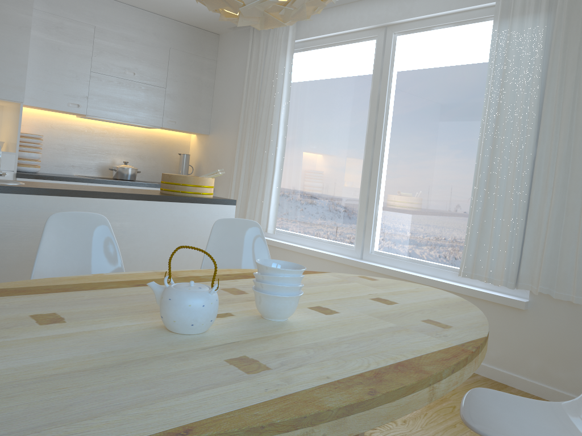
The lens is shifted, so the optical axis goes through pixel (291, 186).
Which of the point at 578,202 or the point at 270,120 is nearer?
the point at 578,202

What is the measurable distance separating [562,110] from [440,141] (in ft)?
2.99

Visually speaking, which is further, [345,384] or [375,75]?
[375,75]

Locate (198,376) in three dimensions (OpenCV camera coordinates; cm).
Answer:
(-18, 38, 100)

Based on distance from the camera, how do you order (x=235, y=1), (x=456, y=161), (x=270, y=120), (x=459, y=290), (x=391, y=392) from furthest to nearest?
(x=270, y=120) → (x=456, y=161) → (x=459, y=290) → (x=235, y=1) → (x=391, y=392)

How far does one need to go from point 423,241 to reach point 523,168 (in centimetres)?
97

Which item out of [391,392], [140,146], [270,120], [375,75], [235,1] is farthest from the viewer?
[140,146]

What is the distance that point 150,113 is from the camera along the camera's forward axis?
17.3ft

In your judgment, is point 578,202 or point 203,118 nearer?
point 578,202

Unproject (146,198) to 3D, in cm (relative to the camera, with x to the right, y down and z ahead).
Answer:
(-90, 8, 314)

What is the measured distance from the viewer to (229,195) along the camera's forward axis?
17.3ft

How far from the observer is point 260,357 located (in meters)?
1.13

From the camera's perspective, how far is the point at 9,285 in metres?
1.52

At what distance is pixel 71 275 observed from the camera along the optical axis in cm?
212

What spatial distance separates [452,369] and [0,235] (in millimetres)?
2349

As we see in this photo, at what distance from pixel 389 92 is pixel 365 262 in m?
1.38

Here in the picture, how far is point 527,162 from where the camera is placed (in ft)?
9.97

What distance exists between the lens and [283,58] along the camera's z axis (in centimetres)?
484

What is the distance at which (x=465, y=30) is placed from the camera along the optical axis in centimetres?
362

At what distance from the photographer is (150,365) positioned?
40.4 inches

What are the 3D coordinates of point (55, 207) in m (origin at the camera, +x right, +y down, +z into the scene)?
(-1.30, 0.12, 2.77)

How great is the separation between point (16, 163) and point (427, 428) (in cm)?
377

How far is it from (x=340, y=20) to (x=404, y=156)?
138 cm
